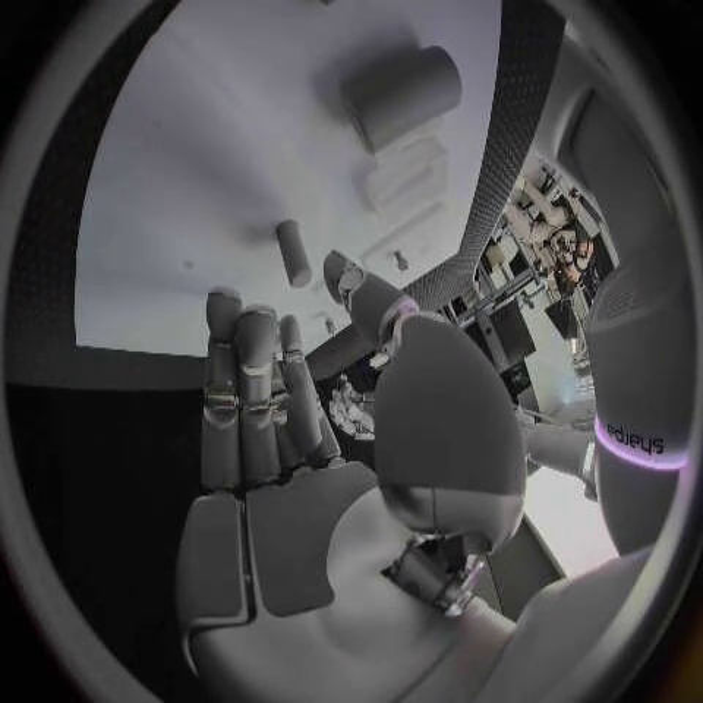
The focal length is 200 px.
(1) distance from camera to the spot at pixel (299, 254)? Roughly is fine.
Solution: Roughly 12 centimetres from the viewpoint.
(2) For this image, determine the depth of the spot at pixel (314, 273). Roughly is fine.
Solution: 20 centimetres, roughly.
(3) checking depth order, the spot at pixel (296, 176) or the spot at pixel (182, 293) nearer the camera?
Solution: The spot at pixel (296, 176) is closer to the camera.
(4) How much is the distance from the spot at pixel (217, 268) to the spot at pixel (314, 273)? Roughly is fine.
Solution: Roughly 10 centimetres in a straight line.
